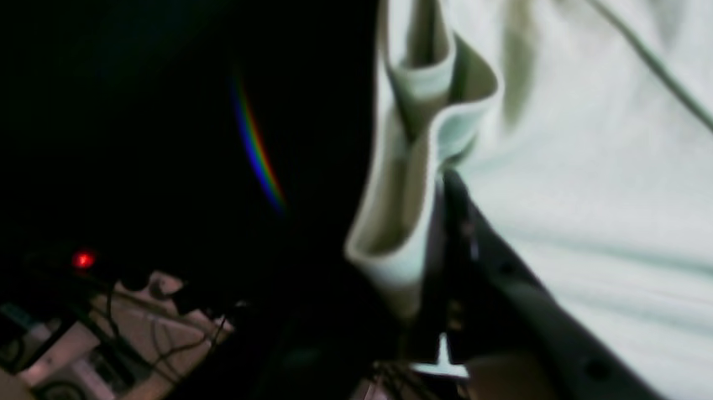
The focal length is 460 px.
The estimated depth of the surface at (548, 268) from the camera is 14.1 cm.
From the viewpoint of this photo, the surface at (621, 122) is 14.6 cm away.
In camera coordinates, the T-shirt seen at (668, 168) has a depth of 14.8 cm.
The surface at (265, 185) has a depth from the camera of 14.3 cm.
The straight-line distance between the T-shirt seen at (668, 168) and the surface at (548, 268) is 5.8 cm.
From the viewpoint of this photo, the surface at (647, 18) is 14.9 cm away.
